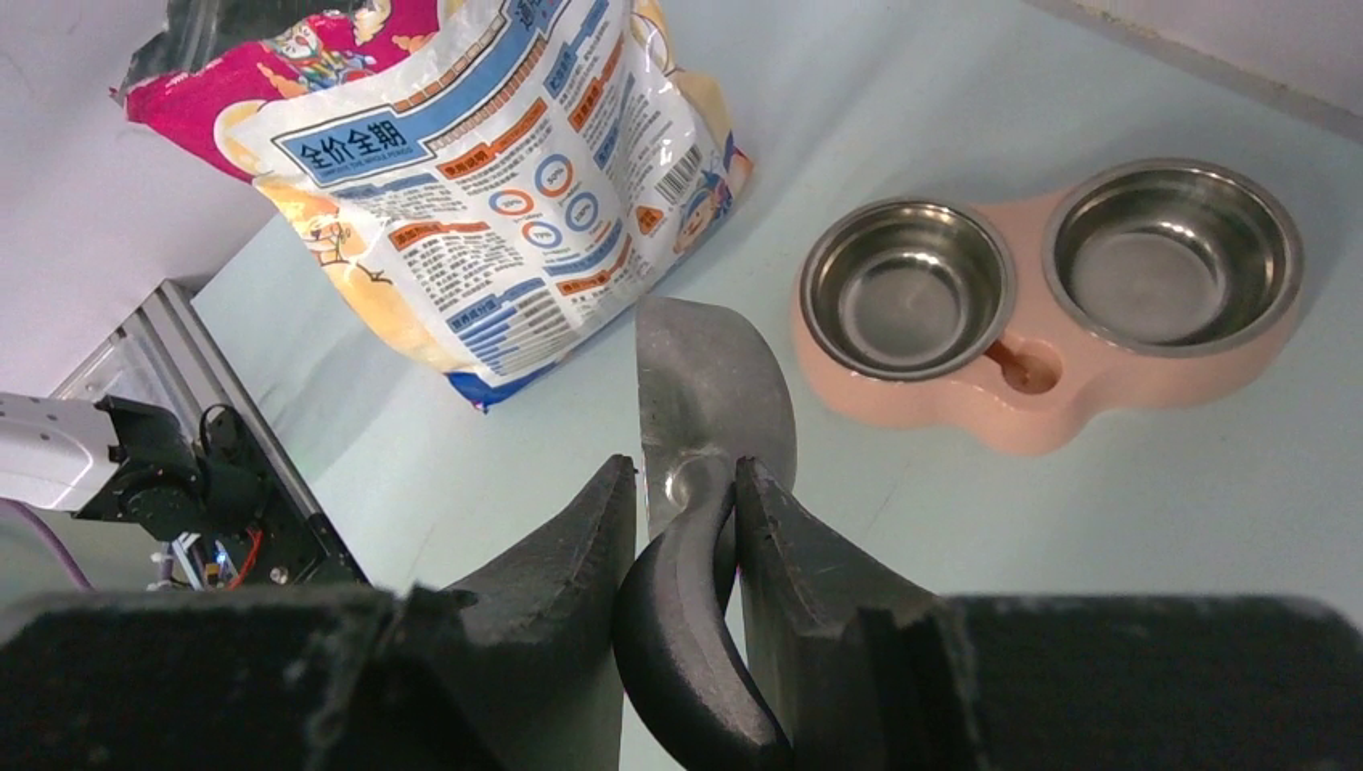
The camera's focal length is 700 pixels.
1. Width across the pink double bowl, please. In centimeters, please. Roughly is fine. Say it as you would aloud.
sixteen centimetres
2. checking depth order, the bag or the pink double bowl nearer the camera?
the bag
